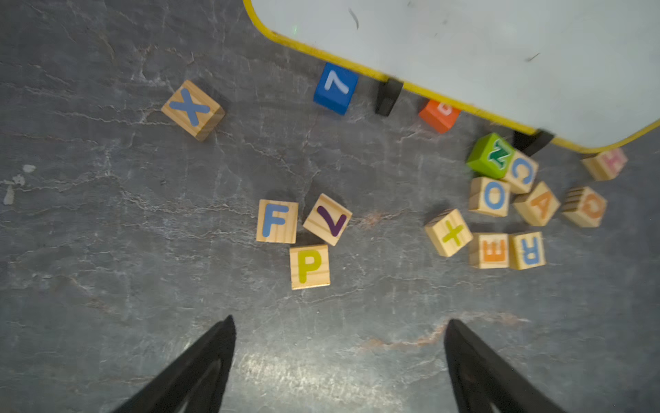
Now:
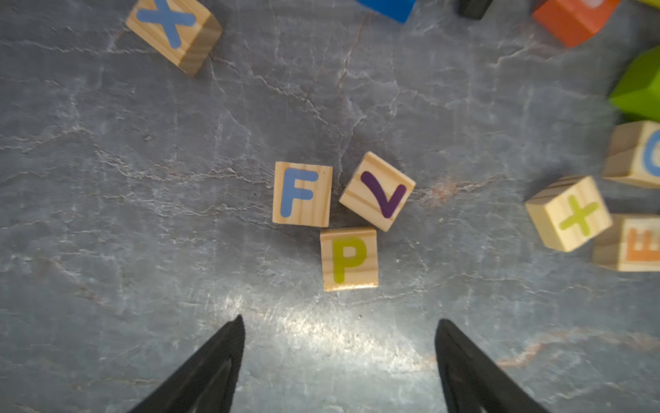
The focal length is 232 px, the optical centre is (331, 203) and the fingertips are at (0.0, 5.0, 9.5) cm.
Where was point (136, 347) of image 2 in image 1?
[135, 349]
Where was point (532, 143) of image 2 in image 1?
[425, 188]
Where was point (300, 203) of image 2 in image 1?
[276, 227]
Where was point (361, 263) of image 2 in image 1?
[317, 268]
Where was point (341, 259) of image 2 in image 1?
[304, 265]
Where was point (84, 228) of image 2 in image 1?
[102, 249]
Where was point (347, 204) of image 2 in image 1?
[308, 227]
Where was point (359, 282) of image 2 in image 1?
[316, 282]
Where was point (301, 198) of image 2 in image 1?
[277, 223]
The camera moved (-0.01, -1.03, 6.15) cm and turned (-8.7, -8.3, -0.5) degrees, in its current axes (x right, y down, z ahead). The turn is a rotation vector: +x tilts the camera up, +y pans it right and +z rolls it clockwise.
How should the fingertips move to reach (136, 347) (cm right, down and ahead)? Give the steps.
Same point in image 1: (135, 349)
Lens distortion: small
With the camera's turn undone = (135, 349) rotated by (8.7, 8.3, 0.5) degrees = (197, 291)
Parallax in x = 197 − 136 = 61 px
Pixels from centre = 197 − 331 = -134 px
Depth = (focal length × move right − pixels from centre × move ahead) ÷ parallax = (232 × (-0.01) − (-134) × 6.15) ÷ 61 = (-2.32 − (-824.1)) ÷ 61 = 821.78 ÷ 61 = 13.5 cm
Right of the camera ≈ -11.4 cm
Down from the camera ≈ 7.9 cm
Offset = (right, down, depth) − fingertips = (-11.4, 7.9, 13.5) − (0.0, 5.0, 9.5) = (-11.4, 2.9, 4.0) cm
Between the fingers? no
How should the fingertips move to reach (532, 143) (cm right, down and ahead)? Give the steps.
Same point in image 1: (425, 188)
Lens distortion: small
With the camera's turn undone = (425, 188) rotated by (8.7, 8.3, 0.5) degrees = (470, 150)
Parallax in x = 470 − 532 = -62 px
Pixels from centre = 470 − 331 = 139 px
Depth = (focal length × move right − pixels from centre × move ahead) ÷ parallax = (232 × (-0.01) − 139 × 6.15) ÷ (-62) = (-2.32 − 854.85) ÷ (-62) = -857.17 ÷ (-62) = 13.8 cm
Right of the camera ≈ 12.0 cm
Down from the camera ≈ -3.4 cm
Offset = (right, down, depth) − fingertips = (12.0, -3.4, 13.8) − (0.0, 5.0, 9.5) = (12.0, -8.4, 4.3) cm
Between the fingers? no
